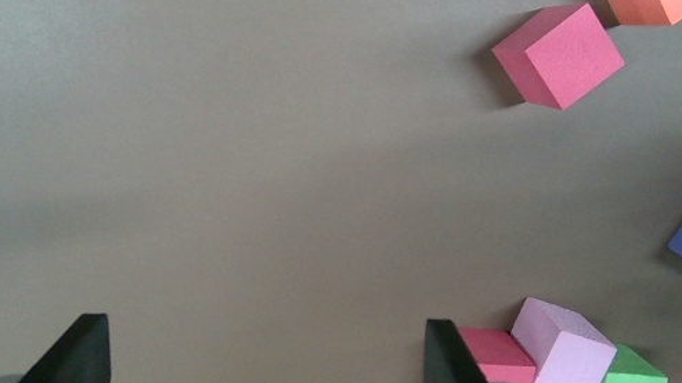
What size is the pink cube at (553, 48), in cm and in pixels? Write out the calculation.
Physical size ≈ 7.7 cm
Opposite edges: (532, 18), (586, 93)
Size in the image = √((586 - 532)² + (93 - 18)²) = 92 px
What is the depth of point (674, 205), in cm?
51.2
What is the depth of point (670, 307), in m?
0.54
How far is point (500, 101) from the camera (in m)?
0.48
